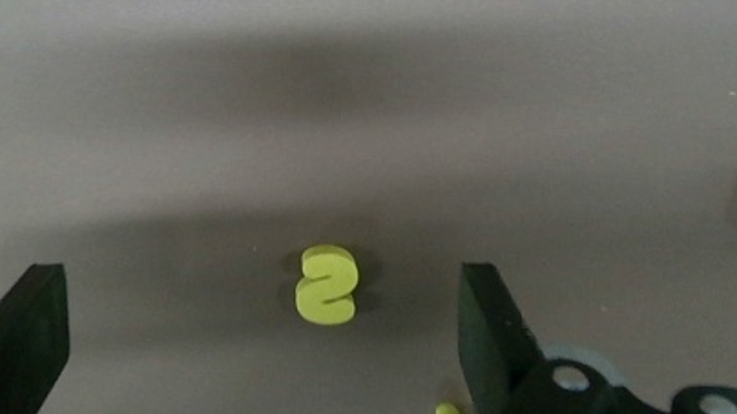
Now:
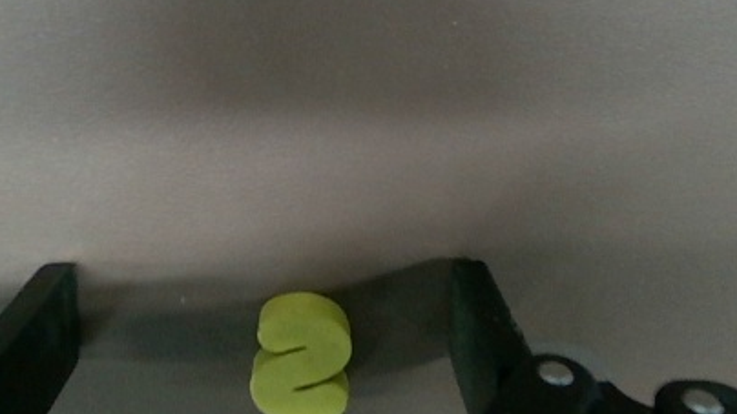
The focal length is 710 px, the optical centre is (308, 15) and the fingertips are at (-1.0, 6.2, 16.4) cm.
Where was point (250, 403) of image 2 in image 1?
[292, 314]
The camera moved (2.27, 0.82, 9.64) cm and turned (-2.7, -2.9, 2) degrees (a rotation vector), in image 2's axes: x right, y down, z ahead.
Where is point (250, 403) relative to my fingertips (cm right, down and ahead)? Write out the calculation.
Match in image 1: (292, 314)
Lens distortion: small
With the camera's turn undone = (292, 314) rotated by (2.7, 2.9, -2) degrees = (338, 275)
Parallax in y = 275 - 403 = -128 px
Pixels from centre = 275 - 15 = 260 px
Depth = (focal length * move down - pixels from centre * move ahead) / parallax = (710 * 0.82 - 260 * 9.64) / (-128) = (582.2 - 2506.4) / (-128) = -1924.2 / (-128) = 15.0 cm
Right of the camera ~ -1.2 cm
Down from the camera ~ 8.3 cm
From the fingertips = (right, down, depth) - fingertips = (-1.2, 8.3, 15.0) - (-1.0, 6.2, 16.4) = (-0.2, 2.1, -1.4) cm
Between the fingers? no
